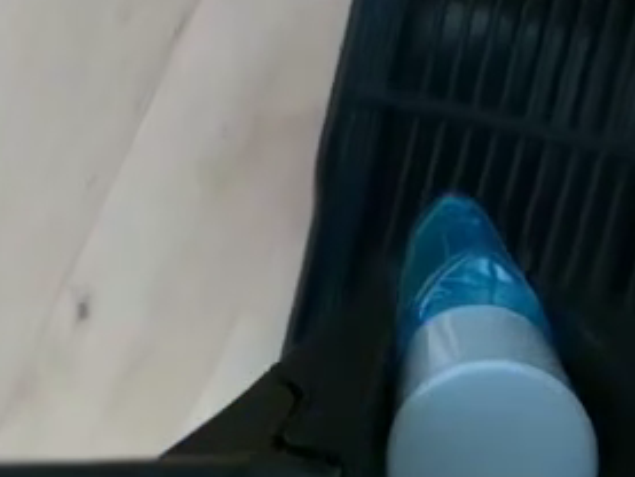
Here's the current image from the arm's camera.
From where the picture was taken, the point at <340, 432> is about 6.6 cm away.
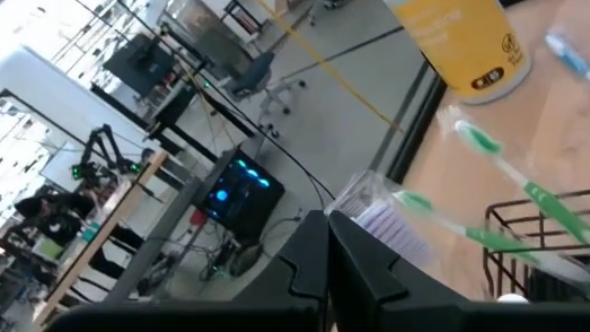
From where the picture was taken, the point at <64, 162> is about 347.3 cm away.
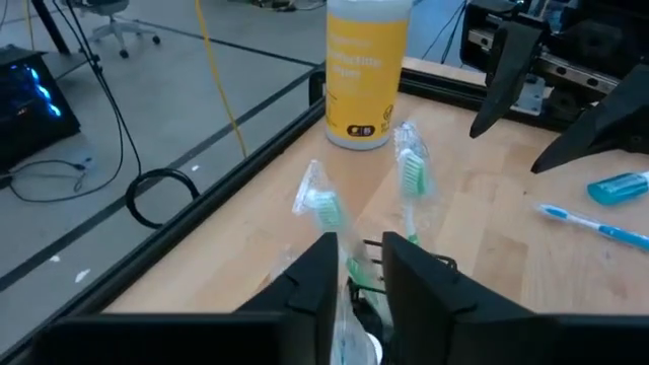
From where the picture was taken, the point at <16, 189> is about 167.4 cm away.
